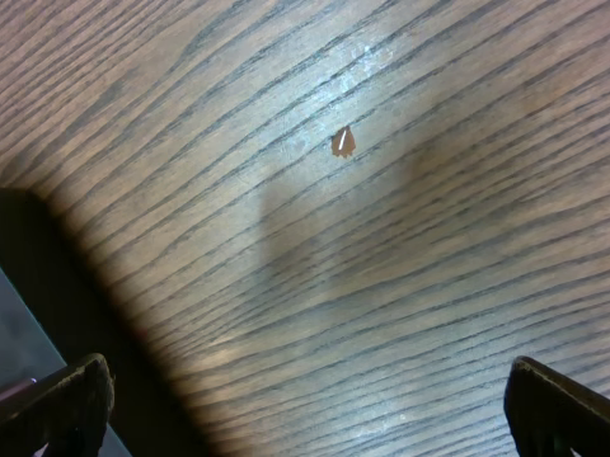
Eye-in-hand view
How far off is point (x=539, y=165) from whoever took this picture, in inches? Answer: Roughly 5.8 inches.
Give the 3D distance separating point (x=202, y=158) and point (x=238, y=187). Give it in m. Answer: Roughly 0.019 metres.
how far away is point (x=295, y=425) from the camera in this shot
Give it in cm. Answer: Roughly 19.1 centimetres.
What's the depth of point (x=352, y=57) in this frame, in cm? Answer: Roughly 15.0 centimetres.
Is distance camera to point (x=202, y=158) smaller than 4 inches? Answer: No.
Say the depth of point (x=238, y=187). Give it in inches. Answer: Roughly 6.6 inches.
